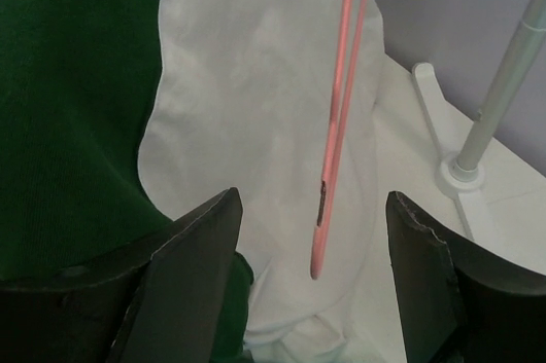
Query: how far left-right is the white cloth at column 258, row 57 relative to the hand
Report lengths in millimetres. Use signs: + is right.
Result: -52
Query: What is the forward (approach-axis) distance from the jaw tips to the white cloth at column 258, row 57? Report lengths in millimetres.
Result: 181
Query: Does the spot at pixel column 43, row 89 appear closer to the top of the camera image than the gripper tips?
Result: yes
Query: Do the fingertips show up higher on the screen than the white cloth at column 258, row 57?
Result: no
